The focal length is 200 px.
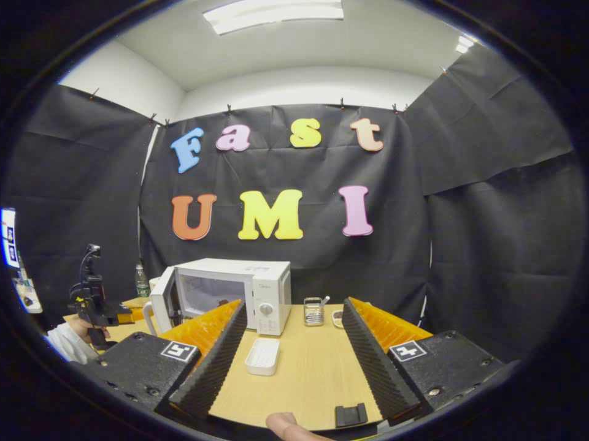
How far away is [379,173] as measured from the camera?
970mm

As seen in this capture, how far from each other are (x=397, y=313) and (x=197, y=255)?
3.977ft

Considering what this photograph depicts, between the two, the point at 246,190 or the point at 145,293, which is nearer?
the point at 145,293

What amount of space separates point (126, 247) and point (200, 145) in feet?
2.967

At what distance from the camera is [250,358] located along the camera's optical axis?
0.375m

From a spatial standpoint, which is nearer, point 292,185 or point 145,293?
point 145,293

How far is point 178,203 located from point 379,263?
1.201 m

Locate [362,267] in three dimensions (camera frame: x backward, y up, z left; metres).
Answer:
(-0.949, -0.276, -0.359)

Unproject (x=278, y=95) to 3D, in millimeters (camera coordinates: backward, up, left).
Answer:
(-1143, 1036, 104)

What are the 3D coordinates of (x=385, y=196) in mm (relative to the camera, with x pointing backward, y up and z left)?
(-972, 147, -495)

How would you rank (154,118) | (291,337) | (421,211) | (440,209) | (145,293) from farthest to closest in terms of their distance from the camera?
1. (154,118)
2. (421,211)
3. (440,209)
4. (145,293)
5. (291,337)

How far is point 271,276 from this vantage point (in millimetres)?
579

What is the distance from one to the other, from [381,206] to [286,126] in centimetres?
77.9

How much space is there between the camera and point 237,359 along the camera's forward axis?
1.305ft

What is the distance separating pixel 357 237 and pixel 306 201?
34.2cm

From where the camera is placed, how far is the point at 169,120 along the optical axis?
3.374 feet

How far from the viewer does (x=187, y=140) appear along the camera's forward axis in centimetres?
105.3

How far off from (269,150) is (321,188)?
1.306 feet

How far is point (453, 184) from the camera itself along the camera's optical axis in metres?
0.668

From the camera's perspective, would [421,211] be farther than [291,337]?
Yes

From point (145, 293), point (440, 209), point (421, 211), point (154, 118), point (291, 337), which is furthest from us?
point (154, 118)

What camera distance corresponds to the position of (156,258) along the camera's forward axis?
0.956 m

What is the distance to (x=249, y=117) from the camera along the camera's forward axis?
1084mm
